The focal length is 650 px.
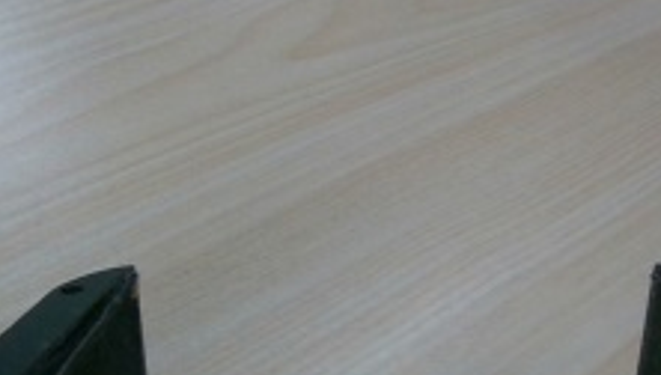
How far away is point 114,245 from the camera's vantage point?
0.16 meters

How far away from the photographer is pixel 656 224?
180 millimetres

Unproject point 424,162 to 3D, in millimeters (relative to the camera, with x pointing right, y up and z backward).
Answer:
(27, 7, -190)

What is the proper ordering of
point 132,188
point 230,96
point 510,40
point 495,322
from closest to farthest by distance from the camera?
point 495,322 → point 132,188 → point 230,96 → point 510,40

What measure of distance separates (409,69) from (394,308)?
9.4cm

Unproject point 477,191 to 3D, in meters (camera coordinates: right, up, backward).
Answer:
(0.042, -0.002, -0.184)

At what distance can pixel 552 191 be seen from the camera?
7.32 inches

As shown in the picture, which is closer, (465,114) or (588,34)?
(465,114)

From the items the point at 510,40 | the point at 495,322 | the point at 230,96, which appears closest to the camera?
the point at 495,322

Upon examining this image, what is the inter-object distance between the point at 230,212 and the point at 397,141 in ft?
0.18

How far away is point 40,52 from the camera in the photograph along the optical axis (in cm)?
21.1

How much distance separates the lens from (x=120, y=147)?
0.18 metres

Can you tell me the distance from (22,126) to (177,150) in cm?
4.5

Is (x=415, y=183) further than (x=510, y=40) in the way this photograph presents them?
No

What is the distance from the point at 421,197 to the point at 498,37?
0.282ft

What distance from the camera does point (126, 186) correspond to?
0.17 m

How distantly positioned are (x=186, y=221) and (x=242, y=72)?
0.06 metres

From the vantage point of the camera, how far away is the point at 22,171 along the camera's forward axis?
176 millimetres

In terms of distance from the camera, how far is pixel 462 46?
0.23 m

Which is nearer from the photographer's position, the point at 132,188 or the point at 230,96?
the point at 132,188

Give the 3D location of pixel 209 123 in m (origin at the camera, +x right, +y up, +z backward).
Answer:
(-0.035, 0.018, -0.194)

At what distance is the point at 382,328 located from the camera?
0.495ft

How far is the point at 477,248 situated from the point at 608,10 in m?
0.14
